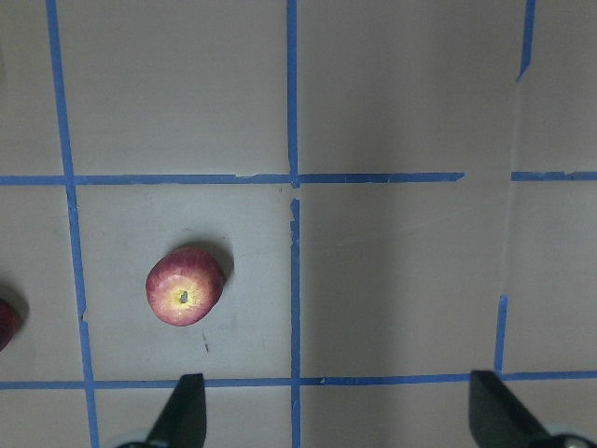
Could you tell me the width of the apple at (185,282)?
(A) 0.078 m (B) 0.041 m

A

